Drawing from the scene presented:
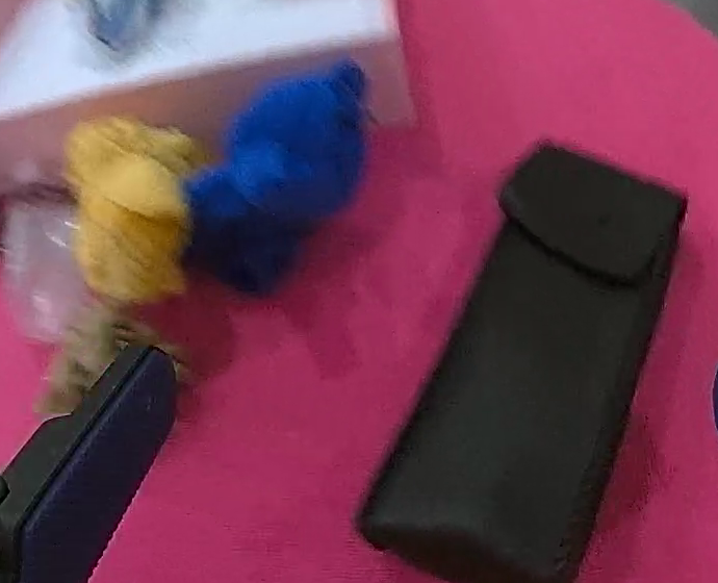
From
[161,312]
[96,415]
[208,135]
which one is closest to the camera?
[96,415]

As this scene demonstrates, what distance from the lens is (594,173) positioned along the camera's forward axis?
0.646ft

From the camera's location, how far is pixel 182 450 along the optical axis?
0.664 ft

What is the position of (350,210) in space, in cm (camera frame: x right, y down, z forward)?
(-0.3, -3.1, 24.5)

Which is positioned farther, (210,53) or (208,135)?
(210,53)

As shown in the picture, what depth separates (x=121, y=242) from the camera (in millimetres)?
199

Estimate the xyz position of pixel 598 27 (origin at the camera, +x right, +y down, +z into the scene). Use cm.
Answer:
(11.8, -12.9, 28.3)

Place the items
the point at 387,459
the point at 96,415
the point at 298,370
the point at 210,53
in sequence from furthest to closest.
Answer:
the point at 210,53 → the point at 298,370 → the point at 387,459 → the point at 96,415

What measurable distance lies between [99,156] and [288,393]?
10.9cm

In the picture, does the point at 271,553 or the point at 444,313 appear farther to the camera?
the point at 444,313

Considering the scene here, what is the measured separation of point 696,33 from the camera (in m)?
0.27

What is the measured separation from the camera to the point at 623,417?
0.16 m

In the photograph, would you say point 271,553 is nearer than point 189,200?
Yes

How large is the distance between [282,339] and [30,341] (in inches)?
4.25

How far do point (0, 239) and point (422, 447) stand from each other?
0.723 feet

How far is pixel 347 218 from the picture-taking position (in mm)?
243

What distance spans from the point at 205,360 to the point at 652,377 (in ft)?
0.48

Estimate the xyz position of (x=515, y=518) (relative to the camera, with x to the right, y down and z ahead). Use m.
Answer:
(0.035, 0.056, 0.145)

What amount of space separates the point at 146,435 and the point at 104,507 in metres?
0.02

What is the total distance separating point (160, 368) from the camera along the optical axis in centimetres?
11.0

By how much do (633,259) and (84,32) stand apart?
31.7 cm

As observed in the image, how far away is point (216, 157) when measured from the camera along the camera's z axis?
26.5cm

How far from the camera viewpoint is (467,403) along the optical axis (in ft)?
0.54
